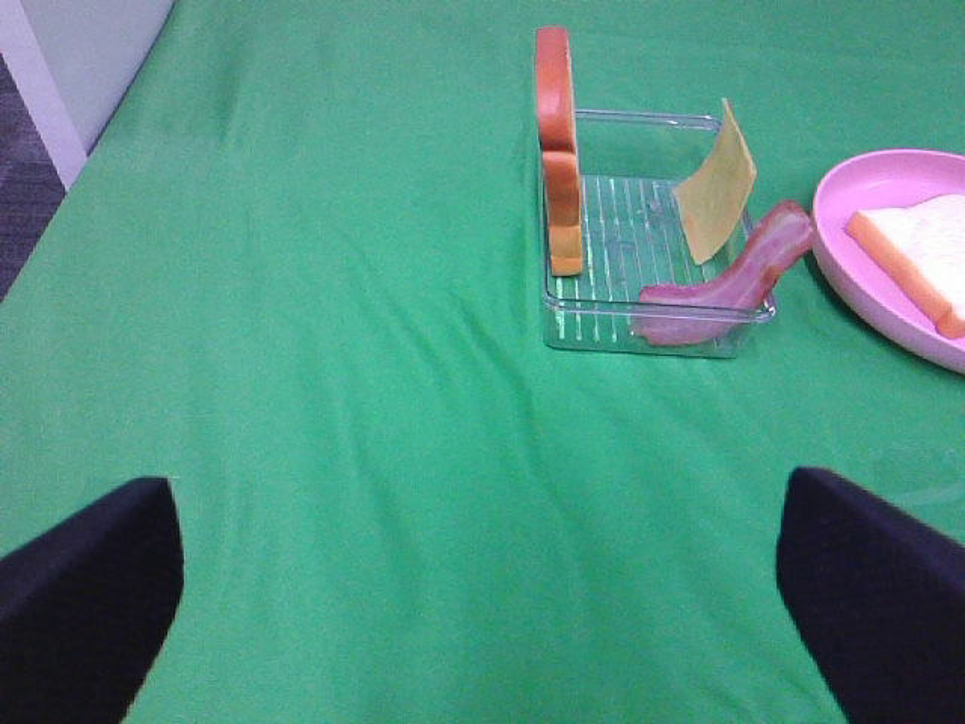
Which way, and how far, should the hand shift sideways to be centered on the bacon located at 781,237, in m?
It's 0.178 m right.
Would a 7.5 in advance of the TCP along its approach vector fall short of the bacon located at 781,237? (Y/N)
Y.
